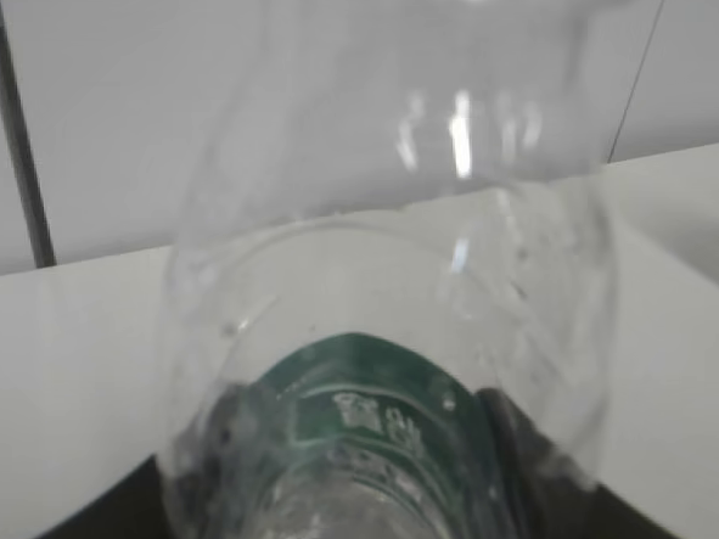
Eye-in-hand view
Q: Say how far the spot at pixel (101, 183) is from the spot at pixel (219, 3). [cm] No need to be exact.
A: 10
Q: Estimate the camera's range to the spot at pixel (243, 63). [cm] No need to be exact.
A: 28
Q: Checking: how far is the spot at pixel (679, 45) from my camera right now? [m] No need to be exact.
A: 0.42
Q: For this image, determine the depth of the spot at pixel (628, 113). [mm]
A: 438
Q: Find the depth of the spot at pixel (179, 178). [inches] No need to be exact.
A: 11
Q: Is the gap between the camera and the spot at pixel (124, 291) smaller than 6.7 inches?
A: no
